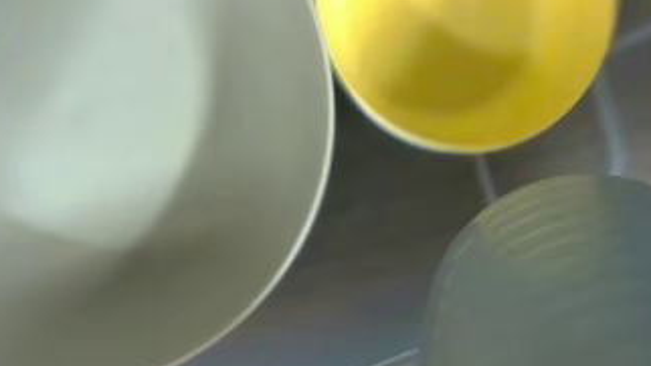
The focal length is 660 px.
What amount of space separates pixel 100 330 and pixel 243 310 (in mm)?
61

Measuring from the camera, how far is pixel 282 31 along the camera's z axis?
254 mm

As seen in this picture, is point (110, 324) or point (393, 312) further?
point (393, 312)

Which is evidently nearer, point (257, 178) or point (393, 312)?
point (257, 178)

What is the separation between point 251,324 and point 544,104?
17.1 centimetres

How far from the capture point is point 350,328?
32.7 cm

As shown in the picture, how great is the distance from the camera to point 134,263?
0.282 m

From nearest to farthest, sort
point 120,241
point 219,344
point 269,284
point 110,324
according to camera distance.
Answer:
point 269,284, point 110,324, point 120,241, point 219,344

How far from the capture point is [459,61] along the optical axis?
296 millimetres

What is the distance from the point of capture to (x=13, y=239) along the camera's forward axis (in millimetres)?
280

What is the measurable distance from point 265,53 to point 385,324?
0.146m

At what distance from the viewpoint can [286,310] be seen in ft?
1.061

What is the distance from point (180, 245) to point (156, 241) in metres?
0.011

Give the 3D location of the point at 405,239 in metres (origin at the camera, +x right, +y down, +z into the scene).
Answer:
(0.040, 0.029, 0.326)

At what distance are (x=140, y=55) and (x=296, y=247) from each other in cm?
10.7

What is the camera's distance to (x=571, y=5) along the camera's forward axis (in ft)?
0.893

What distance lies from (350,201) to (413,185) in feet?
0.105

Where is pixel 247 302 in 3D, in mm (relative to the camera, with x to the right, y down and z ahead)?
(-27, 44, 241)

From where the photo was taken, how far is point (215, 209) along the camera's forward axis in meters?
0.280

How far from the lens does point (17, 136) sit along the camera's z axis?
11.05 inches

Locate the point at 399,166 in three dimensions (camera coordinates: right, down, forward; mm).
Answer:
(37, -8, 323)

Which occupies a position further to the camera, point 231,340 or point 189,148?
point 231,340

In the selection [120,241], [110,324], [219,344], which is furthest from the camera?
[219,344]
